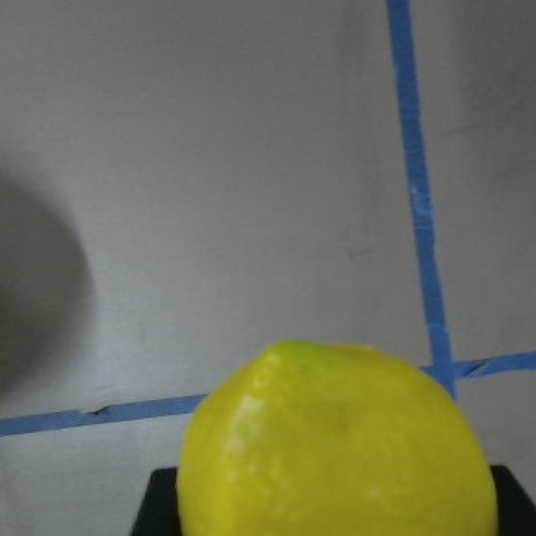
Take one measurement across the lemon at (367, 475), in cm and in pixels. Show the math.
True span: about 6.6 cm
Endpoints: (178, 475), (490, 475)
Span in the image = 490 - 178 = 312 px
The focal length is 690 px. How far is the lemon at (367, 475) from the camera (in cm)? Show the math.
Distance = focal length * true span / span in the image = 690 * 6.6 / 312 = 14.6 cm
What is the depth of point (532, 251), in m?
0.33
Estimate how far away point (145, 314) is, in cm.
35.0
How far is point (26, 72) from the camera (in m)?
0.32
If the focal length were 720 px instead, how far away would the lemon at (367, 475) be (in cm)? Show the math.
Distance = focal length * true span / span in the image = 720 * 6.6 / 312 = 15.2 cm
